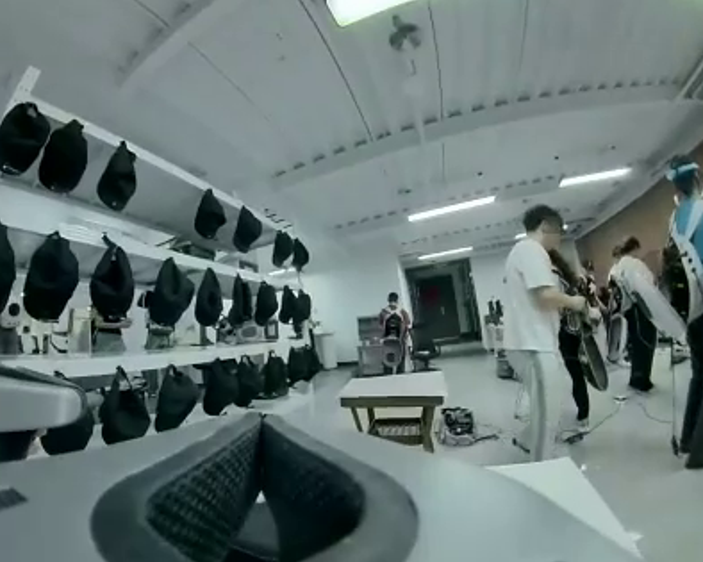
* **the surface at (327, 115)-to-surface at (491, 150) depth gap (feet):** 3.0
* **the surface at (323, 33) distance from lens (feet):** 4.5
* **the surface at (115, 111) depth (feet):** 4.4
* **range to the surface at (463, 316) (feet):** 18.7
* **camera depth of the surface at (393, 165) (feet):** 10.3
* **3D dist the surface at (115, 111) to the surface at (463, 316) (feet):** 20.7
